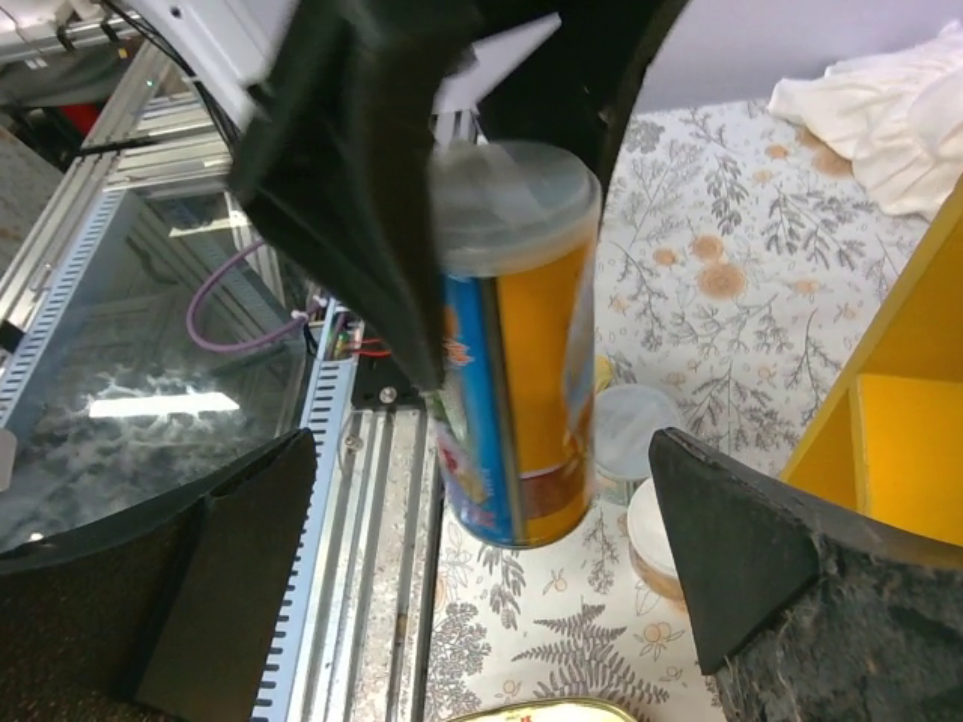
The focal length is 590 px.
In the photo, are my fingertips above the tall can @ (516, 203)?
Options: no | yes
no

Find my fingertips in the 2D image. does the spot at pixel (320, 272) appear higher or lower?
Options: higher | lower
higher

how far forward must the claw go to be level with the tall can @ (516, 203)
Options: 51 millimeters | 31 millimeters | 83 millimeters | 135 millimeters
51 millimeters

